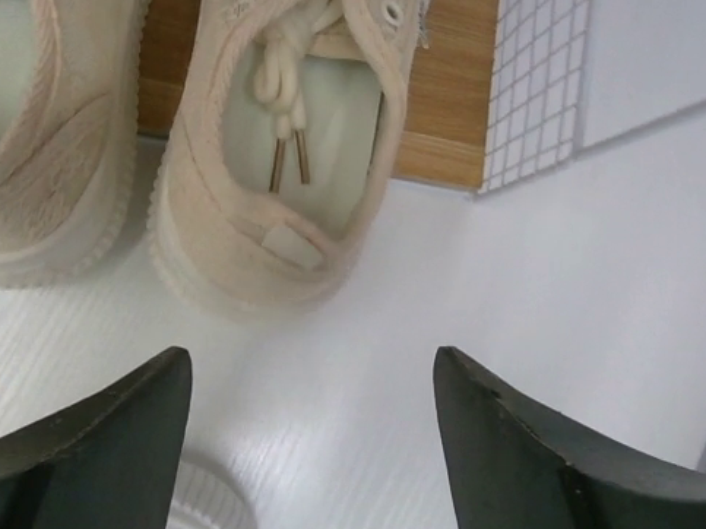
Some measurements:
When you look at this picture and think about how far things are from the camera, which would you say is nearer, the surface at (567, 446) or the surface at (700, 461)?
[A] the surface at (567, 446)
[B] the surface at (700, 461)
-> A
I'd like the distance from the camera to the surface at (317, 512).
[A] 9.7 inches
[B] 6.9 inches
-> A
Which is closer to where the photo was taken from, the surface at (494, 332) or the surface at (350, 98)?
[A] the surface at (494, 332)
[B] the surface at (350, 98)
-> B
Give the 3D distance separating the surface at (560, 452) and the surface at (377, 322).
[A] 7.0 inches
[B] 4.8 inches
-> A
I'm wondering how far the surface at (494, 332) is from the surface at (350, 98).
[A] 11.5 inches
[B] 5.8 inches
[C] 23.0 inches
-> B
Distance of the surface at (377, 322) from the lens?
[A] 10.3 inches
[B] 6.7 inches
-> A
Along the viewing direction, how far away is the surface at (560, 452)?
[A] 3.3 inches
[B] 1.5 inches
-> A
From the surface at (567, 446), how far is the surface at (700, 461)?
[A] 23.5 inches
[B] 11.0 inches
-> B
